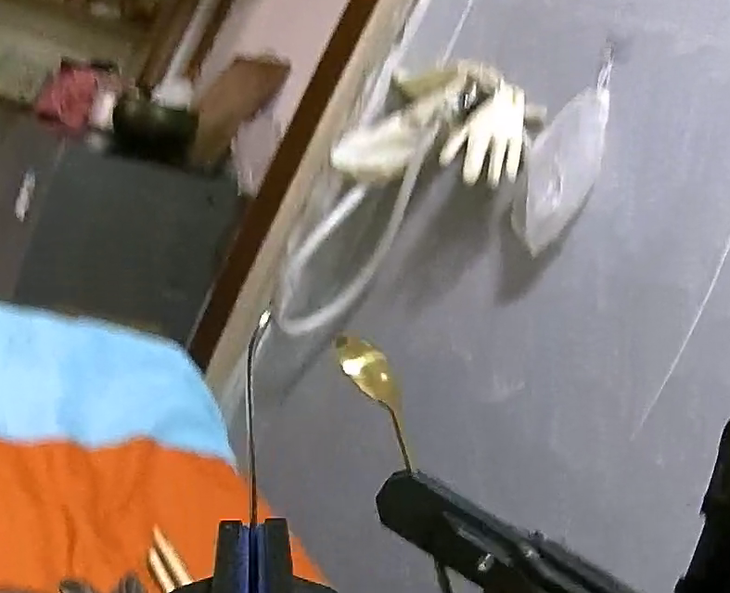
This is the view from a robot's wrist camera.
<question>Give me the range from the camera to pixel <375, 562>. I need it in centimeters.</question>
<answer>86.4 cm</answer>
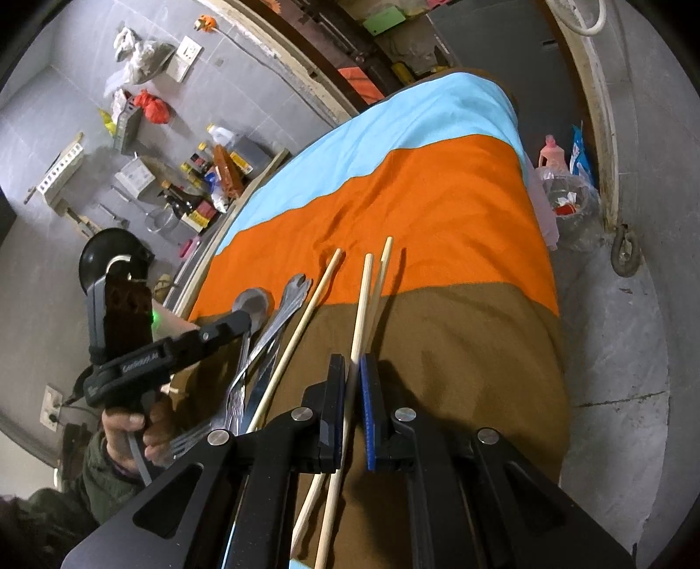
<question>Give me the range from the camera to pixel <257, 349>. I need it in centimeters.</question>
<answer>20.1 cm</answer>
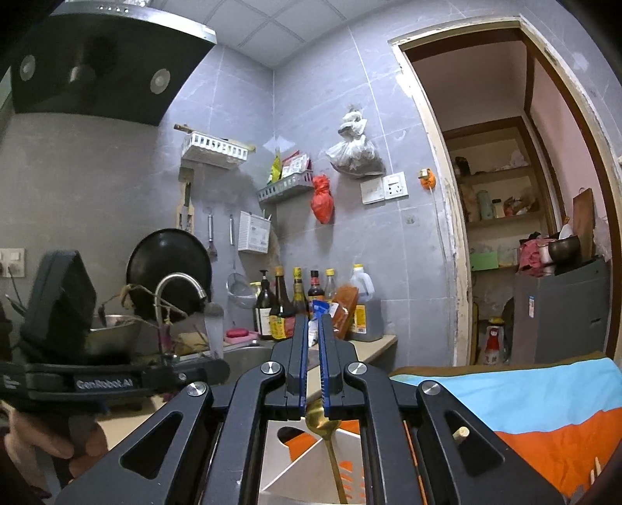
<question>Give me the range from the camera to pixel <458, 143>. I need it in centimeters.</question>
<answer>164.7 cm</answer>
